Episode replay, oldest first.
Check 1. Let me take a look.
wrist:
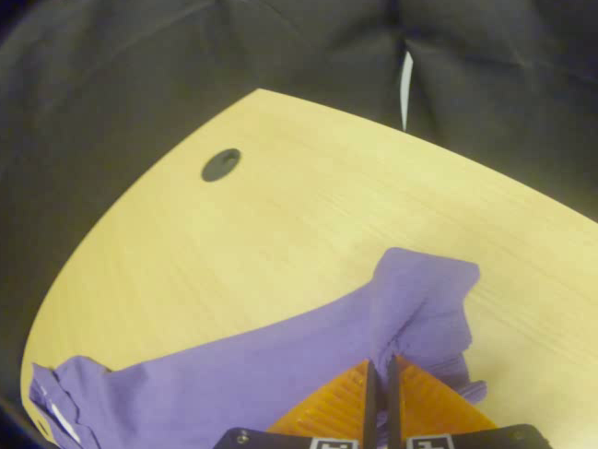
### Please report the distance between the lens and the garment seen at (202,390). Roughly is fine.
18 centimeters

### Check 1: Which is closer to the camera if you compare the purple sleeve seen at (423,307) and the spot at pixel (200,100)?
the purple sleeve seen at (423,307)

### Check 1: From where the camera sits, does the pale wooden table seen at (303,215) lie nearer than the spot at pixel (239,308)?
no

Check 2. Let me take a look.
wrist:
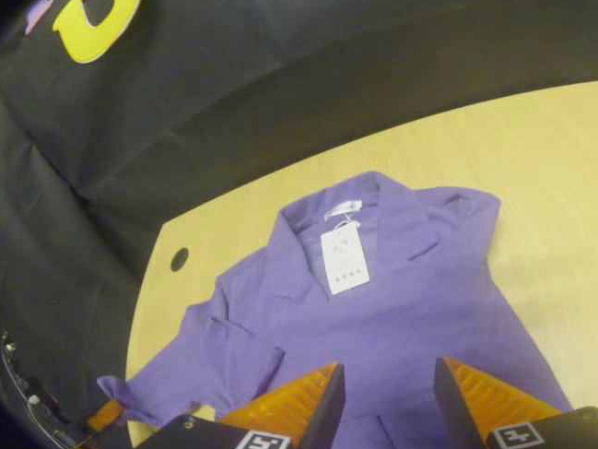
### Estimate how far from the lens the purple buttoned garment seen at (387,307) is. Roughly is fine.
27 centimeters

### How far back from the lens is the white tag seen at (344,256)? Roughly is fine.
36 centimeters

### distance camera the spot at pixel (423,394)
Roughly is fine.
20 centimeters

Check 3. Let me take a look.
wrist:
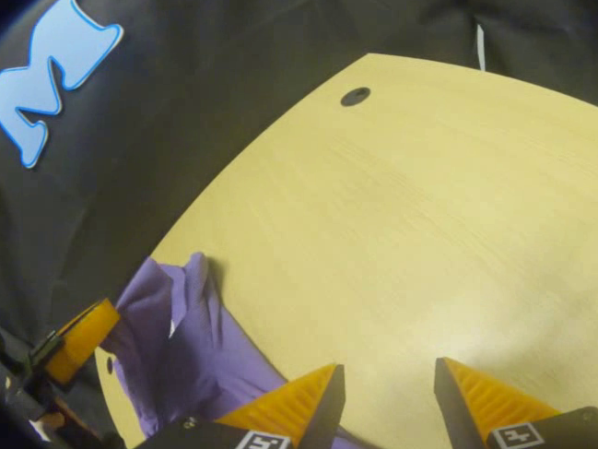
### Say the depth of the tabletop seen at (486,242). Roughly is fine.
22 centimeters

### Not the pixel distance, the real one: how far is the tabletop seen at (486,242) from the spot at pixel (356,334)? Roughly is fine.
15 centimeters

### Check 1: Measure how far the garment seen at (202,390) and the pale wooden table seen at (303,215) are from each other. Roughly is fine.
17 centimeters

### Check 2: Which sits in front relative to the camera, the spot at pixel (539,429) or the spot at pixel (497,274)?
the spot at pixel (539,429)

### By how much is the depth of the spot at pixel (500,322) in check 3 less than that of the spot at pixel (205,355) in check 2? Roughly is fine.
20 centimeters

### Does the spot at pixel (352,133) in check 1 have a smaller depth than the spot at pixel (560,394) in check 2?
no

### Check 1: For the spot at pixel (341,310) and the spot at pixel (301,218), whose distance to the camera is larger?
the spot at pixel (301,218)

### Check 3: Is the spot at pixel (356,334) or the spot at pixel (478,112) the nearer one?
the spot at pixel (356,334)

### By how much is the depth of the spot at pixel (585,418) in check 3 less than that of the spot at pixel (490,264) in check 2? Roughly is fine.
21 centimeters

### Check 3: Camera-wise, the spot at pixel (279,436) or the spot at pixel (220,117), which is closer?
the spot at pixel (279,436)

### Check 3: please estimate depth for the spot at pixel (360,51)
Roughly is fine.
57 centimeters

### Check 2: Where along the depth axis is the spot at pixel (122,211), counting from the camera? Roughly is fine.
85 centimeters

